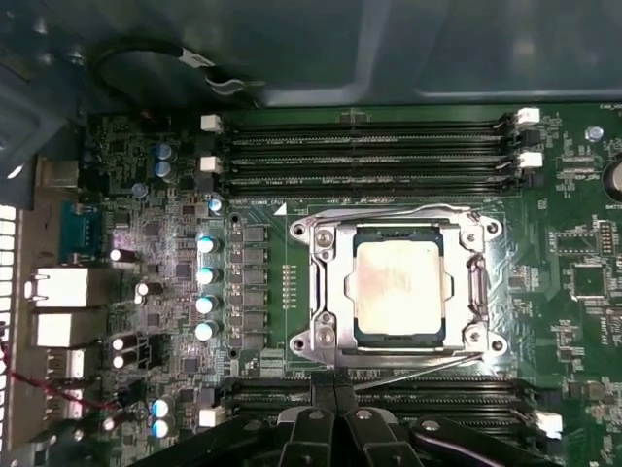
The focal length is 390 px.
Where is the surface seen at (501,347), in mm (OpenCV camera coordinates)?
(91, 52, 182)

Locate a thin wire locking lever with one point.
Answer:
(389, 213)

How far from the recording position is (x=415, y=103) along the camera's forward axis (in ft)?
0.635

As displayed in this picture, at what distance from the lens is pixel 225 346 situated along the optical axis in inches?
7.40

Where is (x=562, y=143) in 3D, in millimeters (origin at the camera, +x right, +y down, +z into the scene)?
(125, -47, 189)

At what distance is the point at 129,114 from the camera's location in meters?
0.201

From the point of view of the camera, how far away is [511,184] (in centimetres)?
17.5

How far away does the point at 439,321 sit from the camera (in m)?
0.177

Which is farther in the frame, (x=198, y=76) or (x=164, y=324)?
(x=164, y=324)

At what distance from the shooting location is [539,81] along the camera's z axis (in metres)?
0.174

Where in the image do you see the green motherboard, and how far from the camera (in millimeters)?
(155,194), 196 millimeters

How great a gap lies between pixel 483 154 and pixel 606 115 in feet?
0.218

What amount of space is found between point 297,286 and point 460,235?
8.1 centimetres

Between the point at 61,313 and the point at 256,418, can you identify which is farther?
the point at 61,313

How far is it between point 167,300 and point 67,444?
7.8 centimetres

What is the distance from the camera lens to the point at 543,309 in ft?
0.599

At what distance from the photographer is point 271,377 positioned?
0.606ft

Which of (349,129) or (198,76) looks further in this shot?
(349,129)

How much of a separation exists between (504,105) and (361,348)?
0.139 meters
